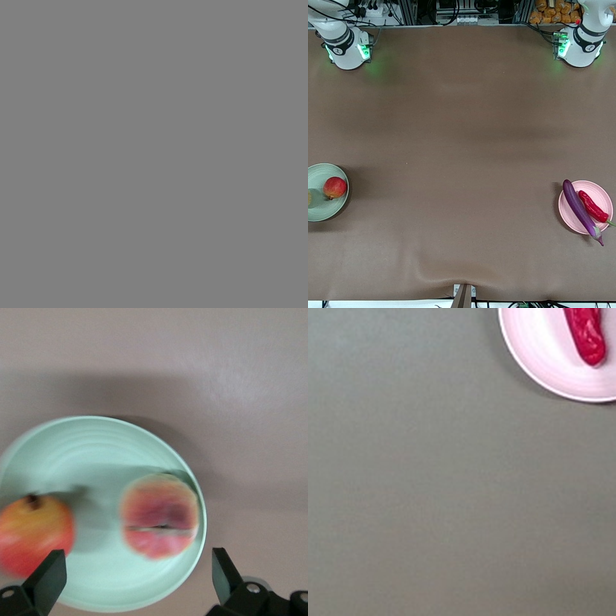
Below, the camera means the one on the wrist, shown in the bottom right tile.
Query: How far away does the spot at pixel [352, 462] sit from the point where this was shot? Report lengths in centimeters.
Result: The spot at pixel [352, 462] sits about 65.3 centimeters away.
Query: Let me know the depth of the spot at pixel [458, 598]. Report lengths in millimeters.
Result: I'd say 658 millimeters.
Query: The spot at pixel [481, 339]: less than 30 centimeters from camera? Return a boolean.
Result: False
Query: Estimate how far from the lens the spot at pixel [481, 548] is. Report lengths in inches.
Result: Approximately 25.6 inches.
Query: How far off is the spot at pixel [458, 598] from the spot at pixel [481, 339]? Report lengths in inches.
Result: Roughly 11.2 inches.
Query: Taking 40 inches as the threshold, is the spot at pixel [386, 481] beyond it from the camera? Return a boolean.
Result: False
